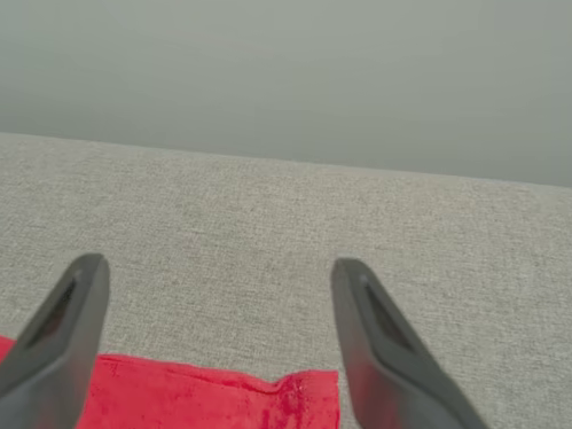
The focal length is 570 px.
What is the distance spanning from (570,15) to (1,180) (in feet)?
1.46

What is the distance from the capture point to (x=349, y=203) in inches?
13.88

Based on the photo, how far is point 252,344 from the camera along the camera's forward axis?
257mm

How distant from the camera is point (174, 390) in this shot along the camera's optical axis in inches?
9.08

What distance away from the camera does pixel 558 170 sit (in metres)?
0.56

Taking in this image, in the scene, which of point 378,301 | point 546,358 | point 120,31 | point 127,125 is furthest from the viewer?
point 127,125

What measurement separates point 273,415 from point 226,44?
1.291 feet

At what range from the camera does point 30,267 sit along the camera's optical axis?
28.1 cm

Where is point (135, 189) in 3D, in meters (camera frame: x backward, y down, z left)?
(-0.350, -0.016, 0.096)

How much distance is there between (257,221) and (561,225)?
17.6 centimetres

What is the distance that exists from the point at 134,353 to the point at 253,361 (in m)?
0.05

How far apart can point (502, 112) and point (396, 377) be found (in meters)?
0.50

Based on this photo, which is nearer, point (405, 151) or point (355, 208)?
point (355, 208)

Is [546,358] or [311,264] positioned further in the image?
[311,264]

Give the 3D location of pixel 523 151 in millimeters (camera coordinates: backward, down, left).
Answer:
(-558, -58, -217)

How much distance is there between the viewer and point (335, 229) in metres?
0.33

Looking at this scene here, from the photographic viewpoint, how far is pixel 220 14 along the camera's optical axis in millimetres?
514

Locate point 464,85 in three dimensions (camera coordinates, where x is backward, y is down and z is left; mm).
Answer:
(-524, -114, -155)

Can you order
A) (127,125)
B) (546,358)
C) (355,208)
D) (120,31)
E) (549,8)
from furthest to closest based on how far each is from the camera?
(127,125)
(120,31)
(549,8)
(355,208)
(546,358)

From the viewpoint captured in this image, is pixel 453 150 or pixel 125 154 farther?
pixel 453 150

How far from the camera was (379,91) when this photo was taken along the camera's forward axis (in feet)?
1.77

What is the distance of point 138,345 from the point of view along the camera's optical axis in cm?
25.0

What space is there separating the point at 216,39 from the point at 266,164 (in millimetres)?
193
